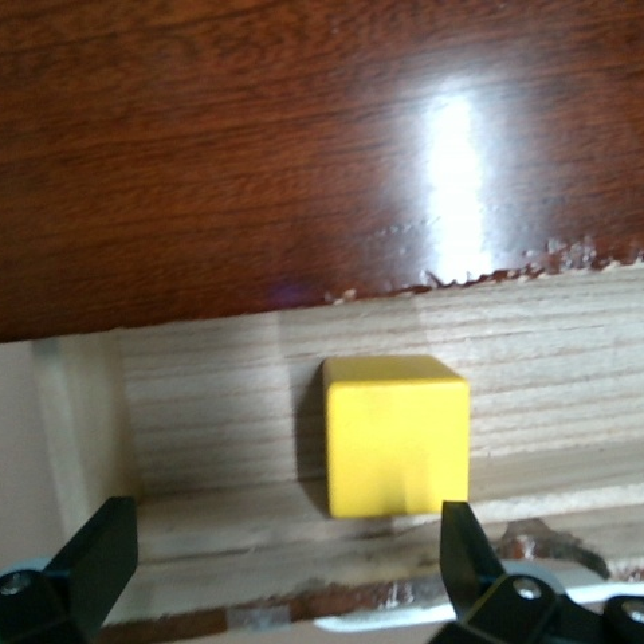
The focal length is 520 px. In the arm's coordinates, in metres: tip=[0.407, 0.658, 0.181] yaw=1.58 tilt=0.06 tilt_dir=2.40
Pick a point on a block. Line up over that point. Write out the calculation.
Block: at (395, 438)
Spot straight below the gripper: (296, 450)
Error right in the picture ≈ 0.035 m
Error up in the picture ≈ 0.019 m
Picture right, in the arm's axes = (cos(yaw), sin(yaw)) = (cos(1.58), sin(1.58)) = (-0.009, 1.000)
Picture up, in the arm's axes = (-sin(yaw), cos(yaw)) = (-1.000, -0.009)
Move = error right × picture right + error up × picture up = 0.035 × (-0.009, 1.000) + 0.019 × (-1.000, -0.009) = (-0.019, 0.035) m
Goal = tip + move = (0.407, 0.658) + (-0.019, 0.035) = (0.388, 0.693) m
Length of the move = √((-0.019)² + 0.035²) = 0.040 m
Lined up before moving (within 0.02 m)? 0.040 ≥ 0.02, so no
